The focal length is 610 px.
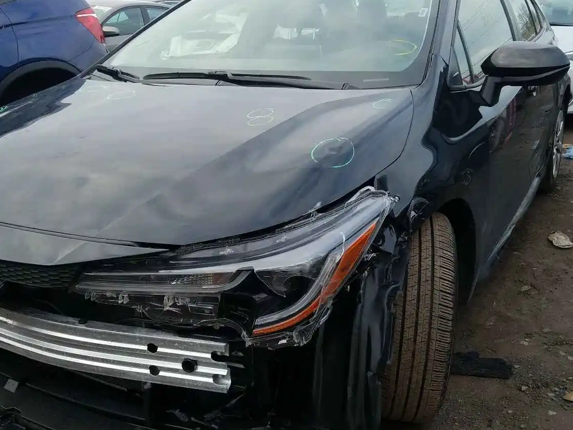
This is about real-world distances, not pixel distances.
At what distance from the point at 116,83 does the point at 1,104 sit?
5.69 ft

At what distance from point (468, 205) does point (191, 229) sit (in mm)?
1159

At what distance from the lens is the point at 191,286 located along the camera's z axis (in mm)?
1382

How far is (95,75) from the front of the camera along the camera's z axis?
2.62m

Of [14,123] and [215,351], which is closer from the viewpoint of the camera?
[215,351]

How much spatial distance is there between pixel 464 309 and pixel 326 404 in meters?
1.62

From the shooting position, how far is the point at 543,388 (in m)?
2.36

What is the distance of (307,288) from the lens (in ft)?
4.57

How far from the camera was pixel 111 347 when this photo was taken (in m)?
1.46

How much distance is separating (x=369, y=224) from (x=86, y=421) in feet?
2.92

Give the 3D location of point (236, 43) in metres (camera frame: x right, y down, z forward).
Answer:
(-0.22, -0.73, 2.59)

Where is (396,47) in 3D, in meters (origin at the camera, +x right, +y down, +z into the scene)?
(0.41, -0.62, 2.27)

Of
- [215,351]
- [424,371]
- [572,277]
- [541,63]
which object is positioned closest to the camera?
[215,351]

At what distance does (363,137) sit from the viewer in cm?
173

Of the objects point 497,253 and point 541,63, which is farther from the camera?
point 497,253

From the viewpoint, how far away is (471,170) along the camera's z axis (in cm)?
216

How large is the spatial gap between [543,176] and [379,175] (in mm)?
2789

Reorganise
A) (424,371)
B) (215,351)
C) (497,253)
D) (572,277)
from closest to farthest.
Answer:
(215,351) < (424,371) < (497,253) < (572,277)

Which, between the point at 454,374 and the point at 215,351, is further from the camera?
the point at 454,374

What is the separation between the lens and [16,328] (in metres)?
1.56

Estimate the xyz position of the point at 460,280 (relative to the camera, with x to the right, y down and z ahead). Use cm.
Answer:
(67, 25, 238)

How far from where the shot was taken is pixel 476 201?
7.41 ft

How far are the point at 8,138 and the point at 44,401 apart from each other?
86 cm
